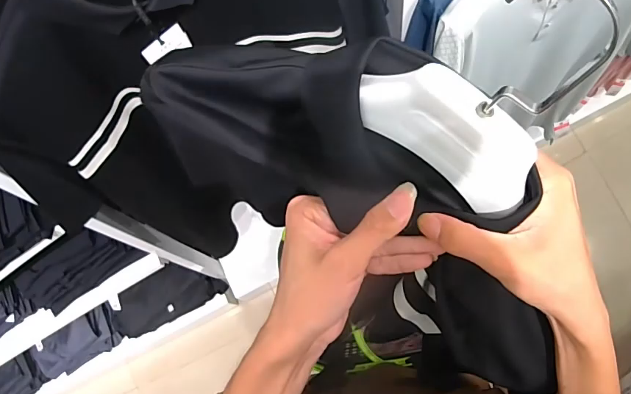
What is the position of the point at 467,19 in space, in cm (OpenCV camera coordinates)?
(19.8, -24.3, 55.1)

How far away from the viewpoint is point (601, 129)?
1.472 meters

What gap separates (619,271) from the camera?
52.59 inches

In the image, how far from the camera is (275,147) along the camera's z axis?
31.2cm

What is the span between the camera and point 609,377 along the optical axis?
0.239 m

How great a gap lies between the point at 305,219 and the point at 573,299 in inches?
6.66

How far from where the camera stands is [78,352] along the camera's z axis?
1282mm

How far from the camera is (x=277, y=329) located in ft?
0.877

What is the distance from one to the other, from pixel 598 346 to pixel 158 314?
132.7cm

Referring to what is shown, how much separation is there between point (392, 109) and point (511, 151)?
0.234 feet

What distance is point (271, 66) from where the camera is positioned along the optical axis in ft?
0.928

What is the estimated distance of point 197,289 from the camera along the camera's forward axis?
51.89 inches

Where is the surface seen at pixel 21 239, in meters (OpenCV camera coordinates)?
(-0.469, 0.057, 0.601)

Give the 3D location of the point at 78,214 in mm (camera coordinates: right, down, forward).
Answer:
(-336, 19, 575)

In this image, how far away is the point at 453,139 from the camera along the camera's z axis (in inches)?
9.43
